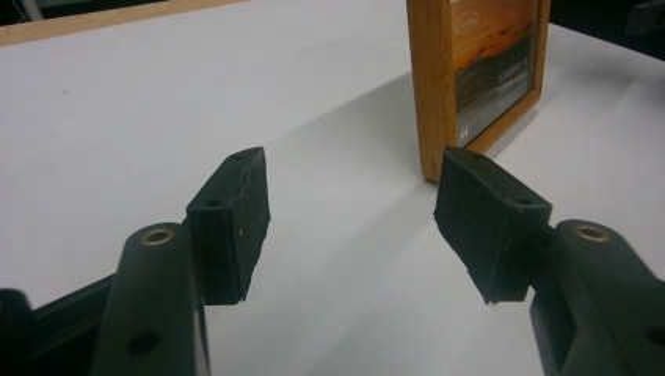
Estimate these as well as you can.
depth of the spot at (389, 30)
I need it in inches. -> 15.9 inches
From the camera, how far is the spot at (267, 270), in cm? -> 16.4 centimetres
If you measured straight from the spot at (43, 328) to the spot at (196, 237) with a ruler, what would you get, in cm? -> 3.0 centimetres
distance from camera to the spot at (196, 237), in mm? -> 76 millimetres
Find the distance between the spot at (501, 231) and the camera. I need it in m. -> 0.073 metres
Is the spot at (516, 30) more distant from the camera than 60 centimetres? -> nope
